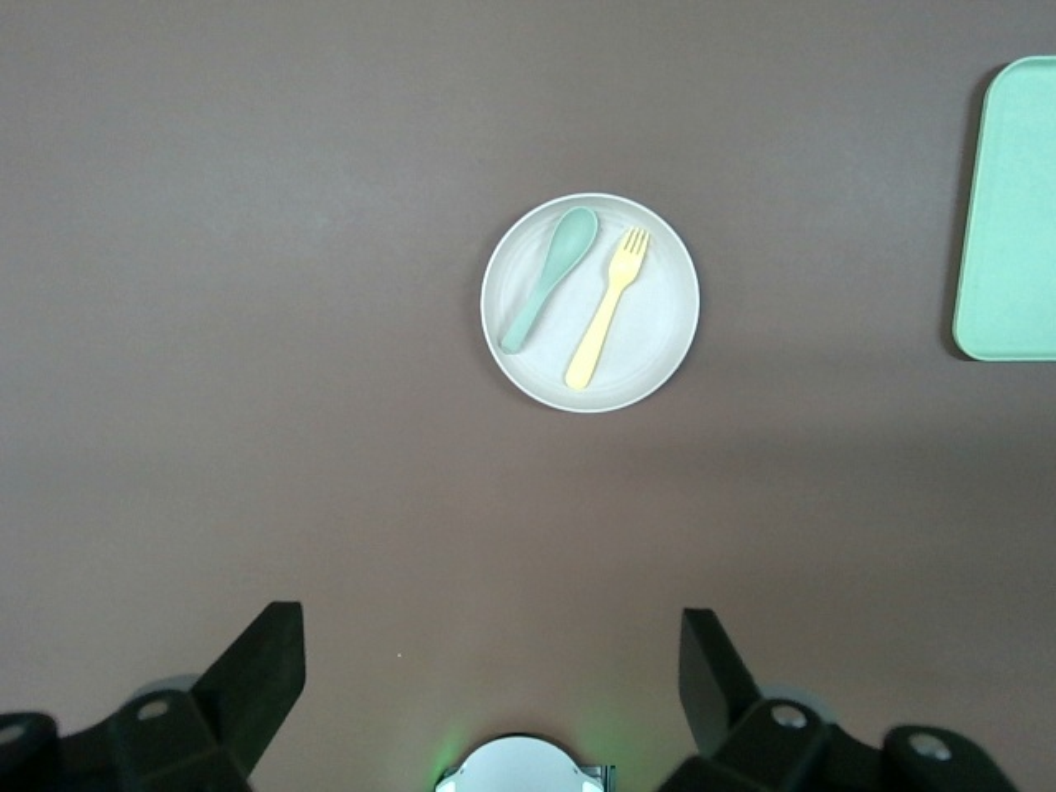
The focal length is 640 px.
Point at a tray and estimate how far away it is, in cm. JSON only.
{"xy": [1008, 215], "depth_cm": 58.3}
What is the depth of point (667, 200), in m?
0.59
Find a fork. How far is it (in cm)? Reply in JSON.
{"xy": [603, 307], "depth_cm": 60.2}
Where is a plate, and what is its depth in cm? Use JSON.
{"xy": [652, 355], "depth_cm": 61.2}
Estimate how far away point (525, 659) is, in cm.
68.4
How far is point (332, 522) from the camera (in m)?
0.66
